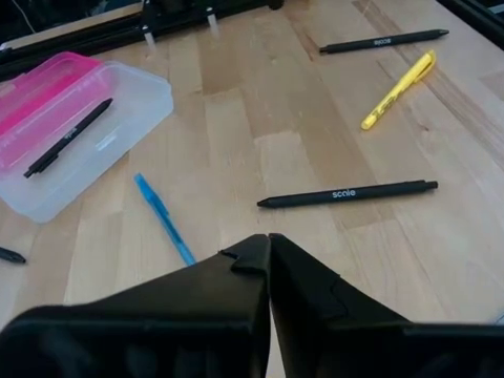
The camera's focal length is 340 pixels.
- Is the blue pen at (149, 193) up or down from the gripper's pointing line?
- down
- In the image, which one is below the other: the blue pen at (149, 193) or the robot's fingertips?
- the robot's fingertips
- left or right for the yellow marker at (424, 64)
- right
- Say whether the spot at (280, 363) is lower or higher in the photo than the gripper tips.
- lower
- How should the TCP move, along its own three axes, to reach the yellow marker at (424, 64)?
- 20 cm to the right, then 6 cm up, then 29 cm forward
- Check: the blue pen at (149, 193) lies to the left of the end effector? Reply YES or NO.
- YES
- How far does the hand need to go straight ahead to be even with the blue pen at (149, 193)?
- 22 cm
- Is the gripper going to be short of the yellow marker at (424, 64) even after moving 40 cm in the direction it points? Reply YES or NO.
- NO
